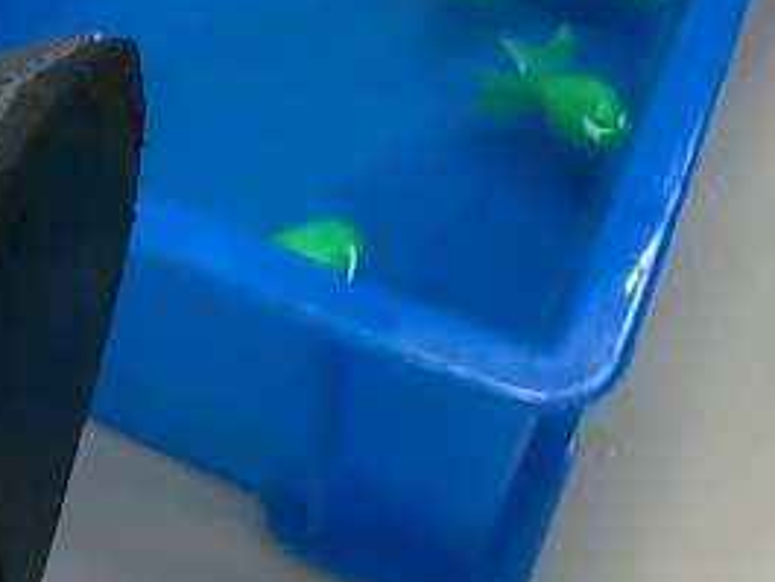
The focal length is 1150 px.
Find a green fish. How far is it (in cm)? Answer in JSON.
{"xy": [340, 238], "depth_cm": 22.5}
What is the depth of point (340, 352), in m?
0.153
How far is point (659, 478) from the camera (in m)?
0.217
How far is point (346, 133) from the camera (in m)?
0.258
